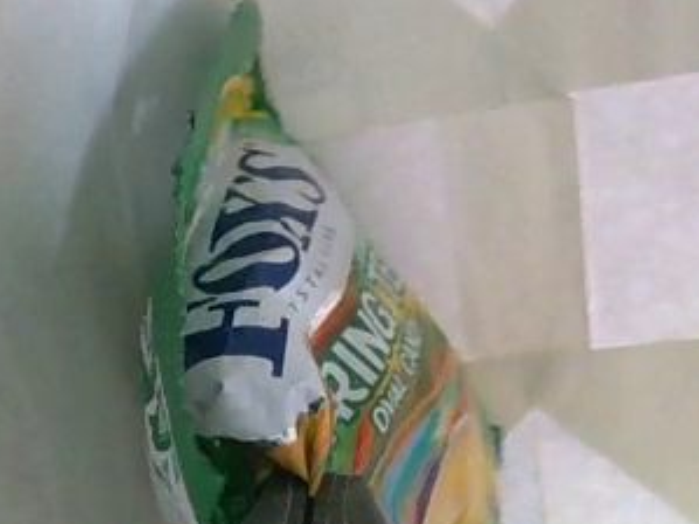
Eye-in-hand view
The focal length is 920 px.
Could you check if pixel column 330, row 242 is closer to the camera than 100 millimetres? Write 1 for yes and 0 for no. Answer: 0
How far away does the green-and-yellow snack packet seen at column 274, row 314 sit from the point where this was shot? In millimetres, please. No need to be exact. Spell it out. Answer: one hundred forty-four millimetres
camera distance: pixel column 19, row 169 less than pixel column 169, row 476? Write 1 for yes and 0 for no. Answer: 0
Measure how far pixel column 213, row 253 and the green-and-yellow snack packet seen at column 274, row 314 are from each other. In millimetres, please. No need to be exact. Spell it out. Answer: sixteen millimetres
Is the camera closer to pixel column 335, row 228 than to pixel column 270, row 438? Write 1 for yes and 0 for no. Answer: 0
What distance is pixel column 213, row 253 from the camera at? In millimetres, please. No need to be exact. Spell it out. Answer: one hundred fifty-two millimetres
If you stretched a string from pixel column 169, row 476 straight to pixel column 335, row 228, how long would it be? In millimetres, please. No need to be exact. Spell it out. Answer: fifty-four millimetres
